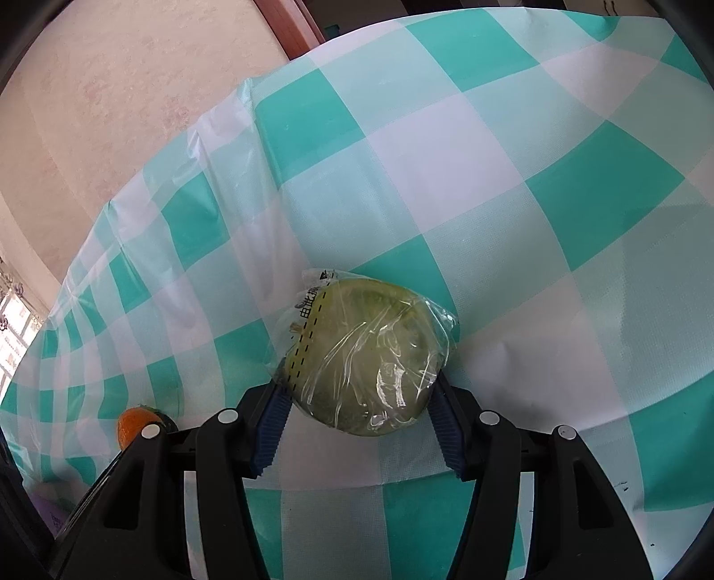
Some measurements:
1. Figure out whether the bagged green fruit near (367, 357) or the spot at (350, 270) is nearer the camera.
bagged green fruit near (367, 357)
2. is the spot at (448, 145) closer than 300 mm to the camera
Yes
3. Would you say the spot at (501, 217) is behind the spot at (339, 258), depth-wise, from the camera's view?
No
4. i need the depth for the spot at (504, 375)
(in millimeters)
93
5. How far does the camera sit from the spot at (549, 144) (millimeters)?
91
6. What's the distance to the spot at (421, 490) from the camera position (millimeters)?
97
